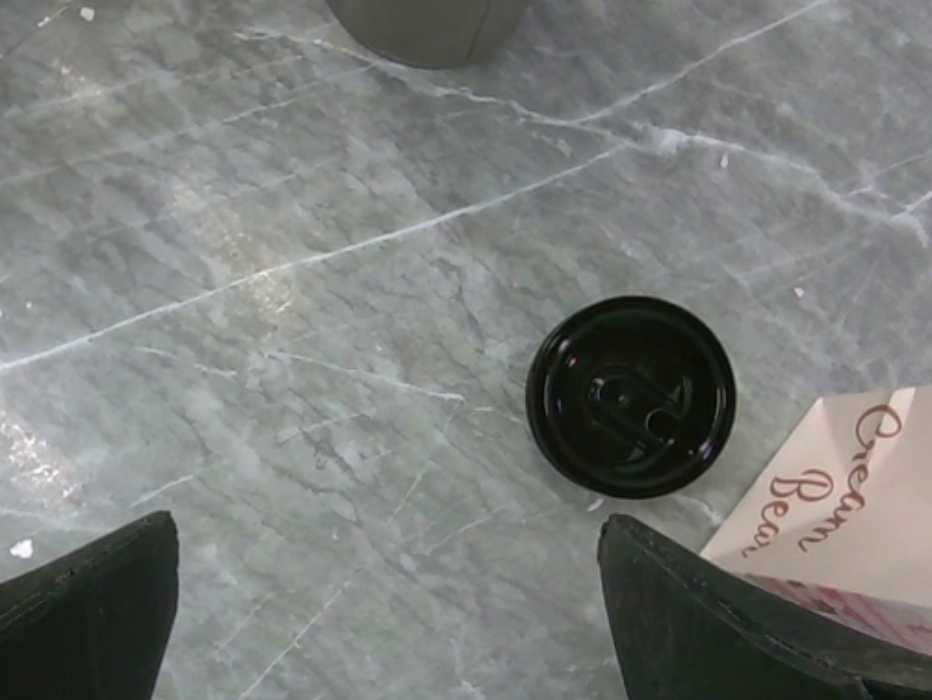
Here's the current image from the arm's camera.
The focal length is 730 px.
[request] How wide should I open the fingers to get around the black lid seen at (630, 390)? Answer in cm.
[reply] Roughly 9 centimeters.
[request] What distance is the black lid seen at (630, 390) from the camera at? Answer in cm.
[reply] About 34 centimeters.
